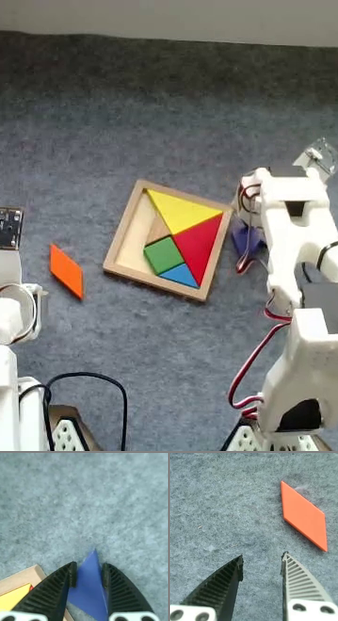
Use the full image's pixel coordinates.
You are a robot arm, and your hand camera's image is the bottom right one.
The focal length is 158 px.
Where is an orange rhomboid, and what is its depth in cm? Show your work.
Position in the image: (303, 515)
Endpoints: (294, 527), (313, 504)
Apparent size = sqrt((313 - 294)^2 + (527 - 504)^2) = 30 px
Actual size ≈ 2.6 cm
Distance from the camera = focal length * actual size / apparent size = 158 * 2.6 / 30 = 13.7 cm
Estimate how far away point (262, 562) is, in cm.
15.1
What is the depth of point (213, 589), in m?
0.09
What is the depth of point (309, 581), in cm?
9.6
